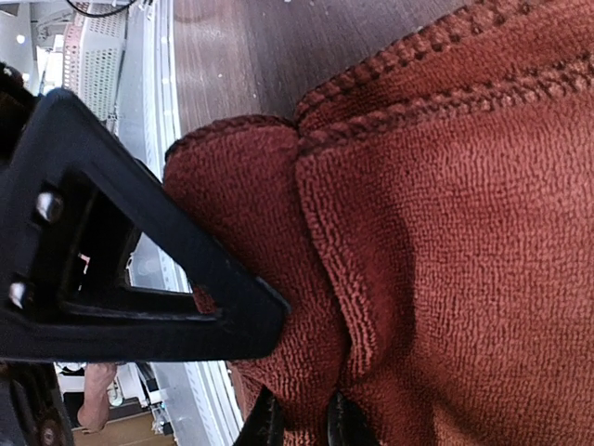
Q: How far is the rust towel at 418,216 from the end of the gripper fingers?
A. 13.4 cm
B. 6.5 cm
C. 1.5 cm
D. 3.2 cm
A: B
